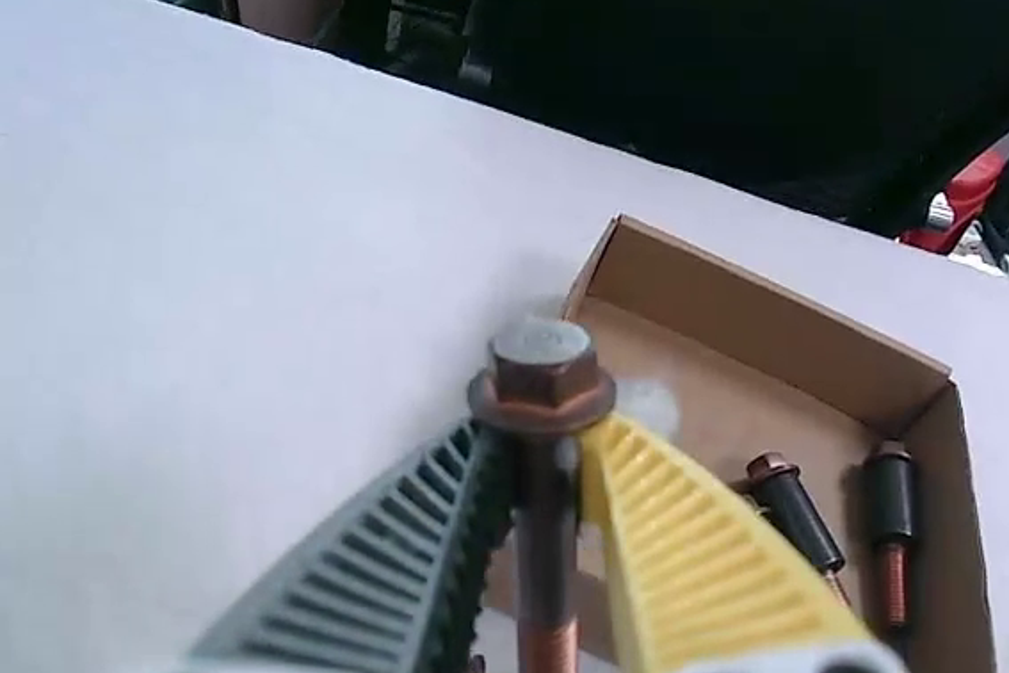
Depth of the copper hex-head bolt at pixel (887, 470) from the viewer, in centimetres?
31.7 centimetres
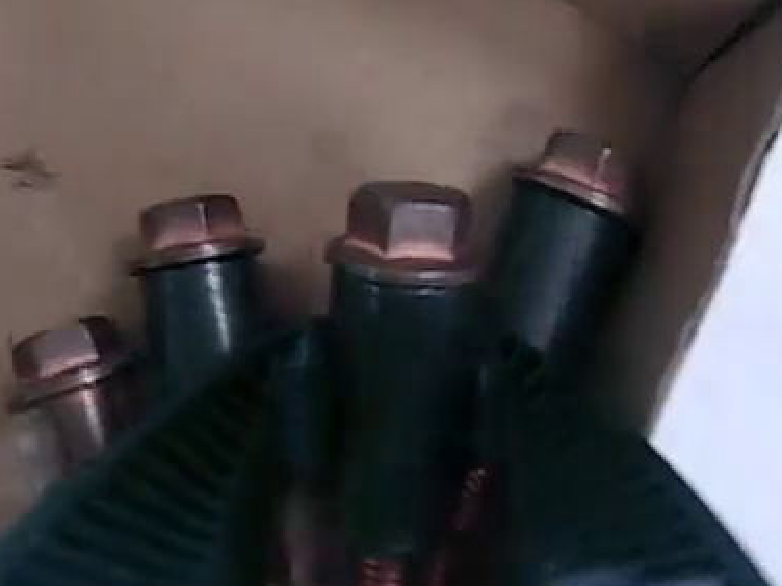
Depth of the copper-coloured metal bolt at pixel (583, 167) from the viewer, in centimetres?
13.8 centimetres
